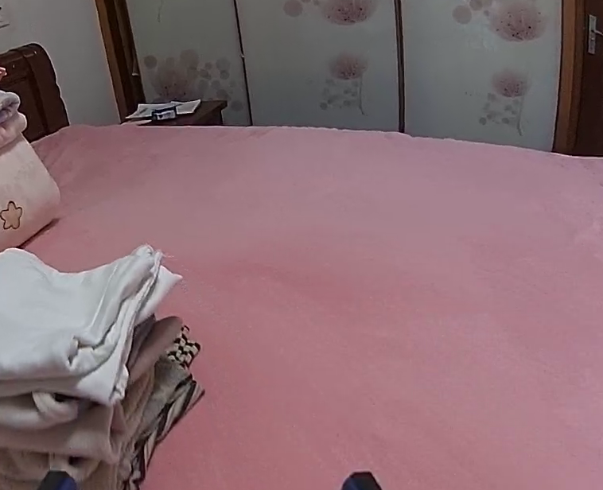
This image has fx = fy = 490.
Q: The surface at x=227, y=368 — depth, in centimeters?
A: 59.8 cm
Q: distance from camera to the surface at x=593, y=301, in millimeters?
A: 699 mm
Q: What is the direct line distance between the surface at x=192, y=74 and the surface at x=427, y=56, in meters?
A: 1.086 m
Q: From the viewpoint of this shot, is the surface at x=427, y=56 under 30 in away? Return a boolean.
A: false
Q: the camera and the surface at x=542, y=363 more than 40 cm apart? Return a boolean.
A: true
